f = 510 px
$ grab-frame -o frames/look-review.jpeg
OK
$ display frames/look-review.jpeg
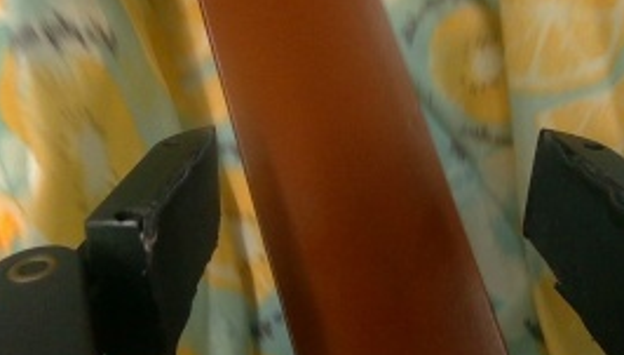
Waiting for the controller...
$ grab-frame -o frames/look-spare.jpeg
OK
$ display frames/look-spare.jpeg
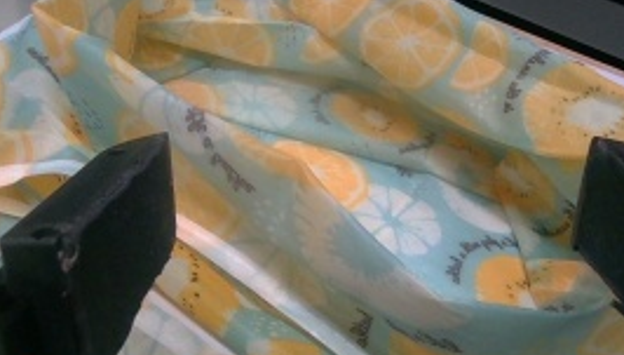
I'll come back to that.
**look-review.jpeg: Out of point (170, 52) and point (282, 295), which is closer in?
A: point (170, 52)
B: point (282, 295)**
B

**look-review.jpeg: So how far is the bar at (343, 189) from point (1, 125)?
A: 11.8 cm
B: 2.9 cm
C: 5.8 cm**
A

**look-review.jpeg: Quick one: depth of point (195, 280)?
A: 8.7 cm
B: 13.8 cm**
A

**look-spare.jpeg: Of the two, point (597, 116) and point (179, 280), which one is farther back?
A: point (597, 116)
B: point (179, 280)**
A

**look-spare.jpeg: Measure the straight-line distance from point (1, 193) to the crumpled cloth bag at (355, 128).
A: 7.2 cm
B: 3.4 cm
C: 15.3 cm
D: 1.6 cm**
C

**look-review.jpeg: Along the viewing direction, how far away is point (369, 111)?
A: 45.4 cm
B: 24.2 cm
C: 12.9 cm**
C

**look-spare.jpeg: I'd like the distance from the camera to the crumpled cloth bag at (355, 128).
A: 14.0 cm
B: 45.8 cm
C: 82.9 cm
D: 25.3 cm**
D

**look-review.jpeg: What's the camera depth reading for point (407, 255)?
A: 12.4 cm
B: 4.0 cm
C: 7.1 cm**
A

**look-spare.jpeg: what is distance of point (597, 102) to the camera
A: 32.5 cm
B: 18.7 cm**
B

